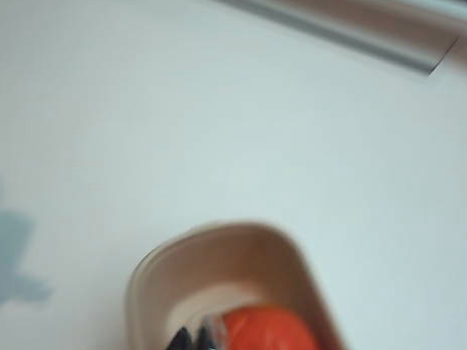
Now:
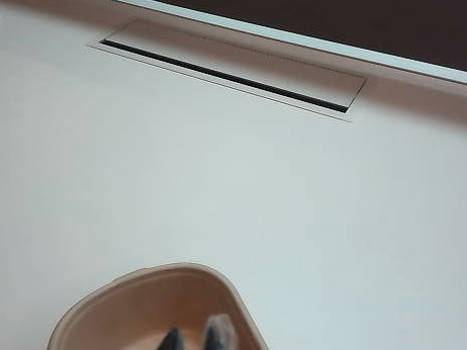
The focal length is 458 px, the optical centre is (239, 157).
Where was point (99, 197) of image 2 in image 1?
[176, 145]
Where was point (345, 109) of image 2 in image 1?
[431, 70]
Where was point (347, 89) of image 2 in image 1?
[435, 48]
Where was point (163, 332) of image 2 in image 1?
[231, 284]
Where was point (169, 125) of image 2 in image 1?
[246, 77]
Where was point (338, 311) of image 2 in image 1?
[407, 283]
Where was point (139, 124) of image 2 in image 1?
[217, 74]
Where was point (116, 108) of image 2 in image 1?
[195, 55]
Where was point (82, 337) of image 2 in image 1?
[159, 279]
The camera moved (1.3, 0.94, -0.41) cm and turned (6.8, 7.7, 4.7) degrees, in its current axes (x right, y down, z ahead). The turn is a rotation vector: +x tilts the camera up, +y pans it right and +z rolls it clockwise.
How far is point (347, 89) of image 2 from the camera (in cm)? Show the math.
In image 1: (435, 48)
Lens distortion: small
With the camera's turn undone = (435, 48) rotated by (-6.8, -7.7, -4.7) degrees = (356, 96)
Disparity in x = 356 - 347 = 9 px, too small to triangulate
Depth by eye ≈ 58.3 cm
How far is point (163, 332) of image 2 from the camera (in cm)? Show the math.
In image 1: (231, 284)
Lens distortion: small
With the camera's turn undone = (231, 284) rotated by (-6.8, -7.7, -4.7) degrees = (181, 349)
Disparity in x = 181 - 163 = 18 px
Pixels from centre = 181 - 239 = -58 px
Depth = (focal length * move right - pixels from centre * move ahead) / disparity = (458 * 1.3 - (-58) * (-0.41)) / 18 = (595.4 - 23.78) / 18 = 571.62 / 18 = 31.8 cm
